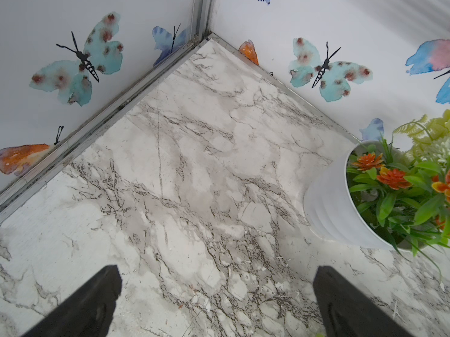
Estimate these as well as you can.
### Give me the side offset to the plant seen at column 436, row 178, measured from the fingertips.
Right: 18.9 cm.

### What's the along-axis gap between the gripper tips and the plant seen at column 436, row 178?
8.6 cm.

